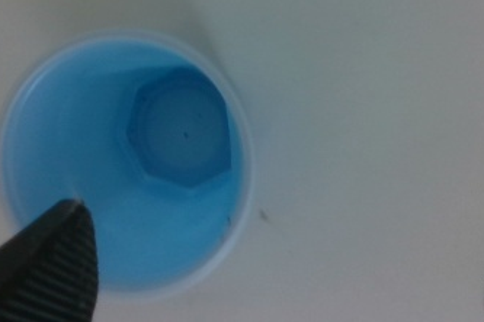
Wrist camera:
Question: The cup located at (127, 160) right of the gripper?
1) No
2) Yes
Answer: 1

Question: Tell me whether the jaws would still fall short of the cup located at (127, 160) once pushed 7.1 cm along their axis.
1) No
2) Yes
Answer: 2

